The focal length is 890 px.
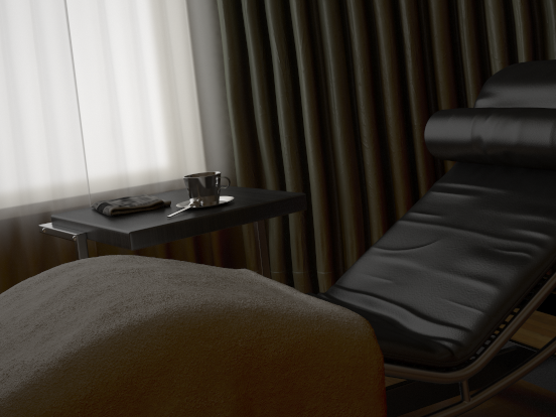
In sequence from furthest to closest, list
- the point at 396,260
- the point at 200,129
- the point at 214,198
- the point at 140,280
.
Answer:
1. the point at 200,129
2. the point at 214,198
3. the point at 396,260
4. the point at 140,280

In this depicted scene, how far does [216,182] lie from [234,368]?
0.96 metres

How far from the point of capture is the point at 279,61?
10.2ft

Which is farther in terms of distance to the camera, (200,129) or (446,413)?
(200,129)

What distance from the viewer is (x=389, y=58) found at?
3.01 metres

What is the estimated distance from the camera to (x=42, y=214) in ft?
10.2

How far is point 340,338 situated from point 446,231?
23.7 inches

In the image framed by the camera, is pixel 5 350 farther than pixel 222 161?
No

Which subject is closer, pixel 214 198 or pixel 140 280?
pixel 140 280

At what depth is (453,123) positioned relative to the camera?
2.10m

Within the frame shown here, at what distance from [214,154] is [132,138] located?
0.30m

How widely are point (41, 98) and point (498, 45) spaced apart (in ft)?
5.07

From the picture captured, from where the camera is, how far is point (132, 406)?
4.40 ft

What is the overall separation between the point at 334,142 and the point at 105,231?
1136 mm

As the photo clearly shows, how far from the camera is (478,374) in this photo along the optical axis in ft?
6.56

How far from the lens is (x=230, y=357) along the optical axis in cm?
140

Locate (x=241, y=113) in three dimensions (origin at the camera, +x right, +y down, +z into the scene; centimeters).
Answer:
(-13, -35, 324)

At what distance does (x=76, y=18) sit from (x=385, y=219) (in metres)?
1.28

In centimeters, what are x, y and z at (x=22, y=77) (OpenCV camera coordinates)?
(-86, -44, 303)

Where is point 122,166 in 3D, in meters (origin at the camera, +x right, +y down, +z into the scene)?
(-0.54, -0.15, 3.16)

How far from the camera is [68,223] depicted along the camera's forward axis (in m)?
2.40

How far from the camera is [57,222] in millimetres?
2467

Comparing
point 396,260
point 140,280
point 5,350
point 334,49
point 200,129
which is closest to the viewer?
point 5,350
